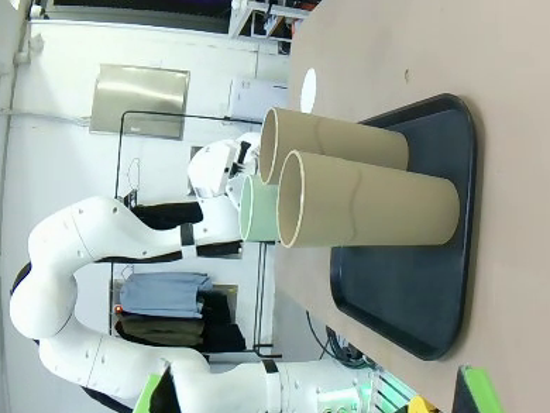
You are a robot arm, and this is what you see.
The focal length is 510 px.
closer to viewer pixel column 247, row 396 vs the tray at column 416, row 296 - The tray at column 416, row 296
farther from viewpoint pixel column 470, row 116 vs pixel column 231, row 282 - Pixel column 231, row 282
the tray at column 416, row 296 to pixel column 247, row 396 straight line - 52 centimeters
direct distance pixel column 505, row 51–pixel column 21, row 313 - 89 centimeters
